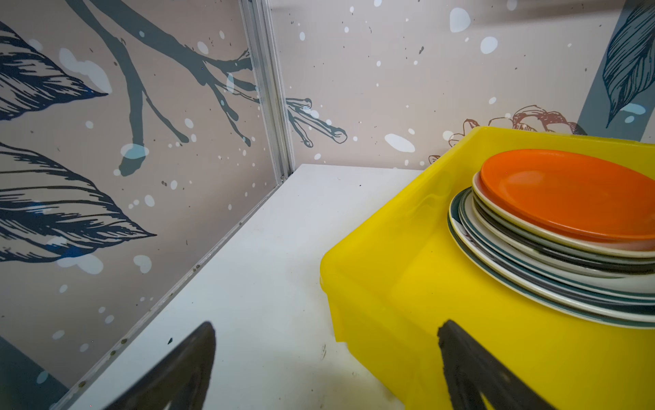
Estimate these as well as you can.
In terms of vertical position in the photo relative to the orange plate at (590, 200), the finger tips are further down.
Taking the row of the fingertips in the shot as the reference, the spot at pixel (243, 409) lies below it.
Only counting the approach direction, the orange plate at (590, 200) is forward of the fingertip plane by 13.8 cm.
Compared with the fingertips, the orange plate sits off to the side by 25.9 cm to the right.
